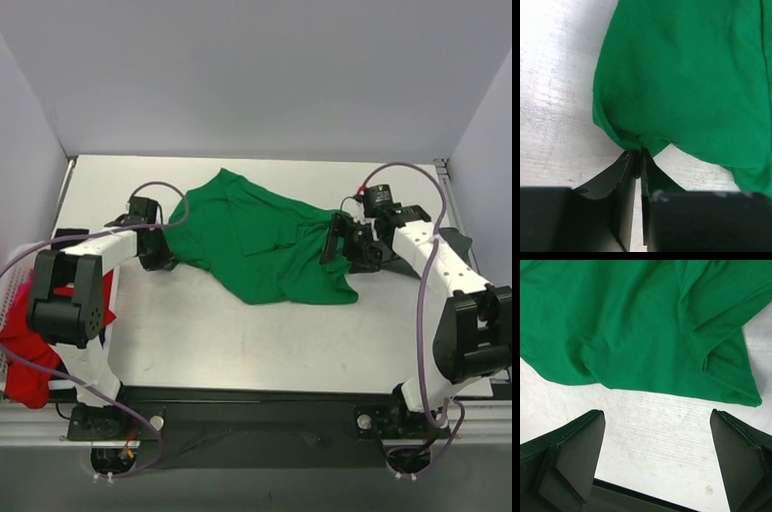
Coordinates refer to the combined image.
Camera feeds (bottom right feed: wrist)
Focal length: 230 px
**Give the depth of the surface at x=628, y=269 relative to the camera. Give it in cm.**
21.3 cm

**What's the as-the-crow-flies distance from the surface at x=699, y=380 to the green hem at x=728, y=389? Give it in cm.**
3.2 cm

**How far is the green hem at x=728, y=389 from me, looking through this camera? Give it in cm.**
22.0 cm

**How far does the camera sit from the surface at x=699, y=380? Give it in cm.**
23.5 cm

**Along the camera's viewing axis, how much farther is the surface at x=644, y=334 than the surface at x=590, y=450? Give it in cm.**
11.4 cm

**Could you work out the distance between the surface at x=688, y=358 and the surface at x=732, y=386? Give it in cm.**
5.1 cm

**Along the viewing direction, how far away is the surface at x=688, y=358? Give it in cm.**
22.7 cm

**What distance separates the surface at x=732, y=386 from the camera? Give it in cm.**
20.7 cm

